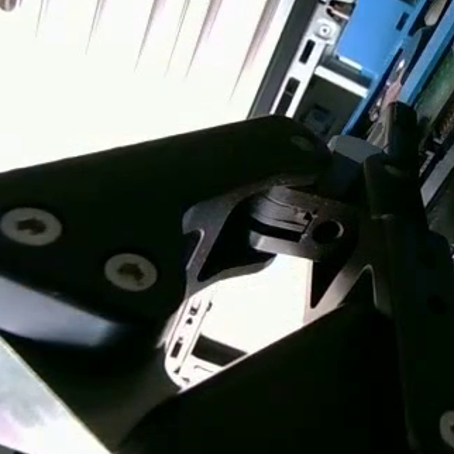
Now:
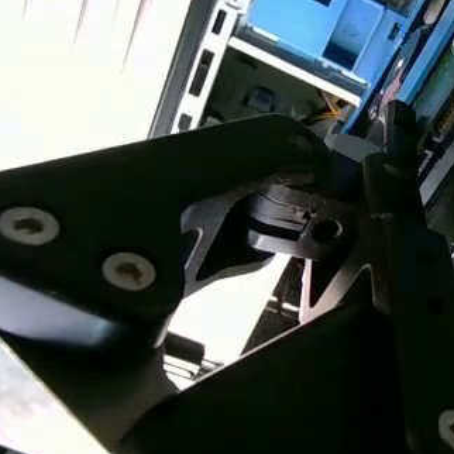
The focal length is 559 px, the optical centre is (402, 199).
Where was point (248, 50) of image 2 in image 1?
[333, 78]
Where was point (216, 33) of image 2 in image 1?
[303, 62]
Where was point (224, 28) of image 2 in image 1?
[311, 58]
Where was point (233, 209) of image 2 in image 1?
on the gripper
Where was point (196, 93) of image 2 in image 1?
hidden
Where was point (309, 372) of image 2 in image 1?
on the gripper
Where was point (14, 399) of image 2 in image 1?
on the gripper
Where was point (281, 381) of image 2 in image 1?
on the gripper
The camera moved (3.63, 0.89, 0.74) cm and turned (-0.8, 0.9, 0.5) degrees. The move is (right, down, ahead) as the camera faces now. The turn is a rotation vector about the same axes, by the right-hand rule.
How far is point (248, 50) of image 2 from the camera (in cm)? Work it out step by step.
In image 1: (333, 78)
Lens distortion: small
Corrected for the turn = (333, 78) rotated by (0.8, -0.9, -0.5) degrees = (323, 70)
Parallax in x = 323 − 248 = 75 px
Pixels from centre = 323 − 402 = -79 px
Depth = (focal length × move right − pixels from centre × move ahead) ÷ parallax = (559 × 3.63 − (-79) × 0.74) ÷ 75 = (2029.17 − (-58.46)) ÷ 75 = 2087.63 ÷ 75 = 27.8 cm
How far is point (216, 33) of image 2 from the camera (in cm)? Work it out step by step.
In image 1: (303, 62)
Lens distortion: small
Corrected for the turn = (303, 62) rotated by (0.8, -0.9, -0.5) degrees = (292, 54)
Parallax in x = 292 − 216 = 76 px
Pixels from centre = 292 − 402 = -110 px
Depth = (focal length × move right − pixels from centre × move ahead) ÷ parallax = (559 × 3.63 − (-110) × 0.74) ÷ 76 = (2029.17 − (-81.4)) ÷ 76 = 2110.57 ÷ 76 = 27.8 cm
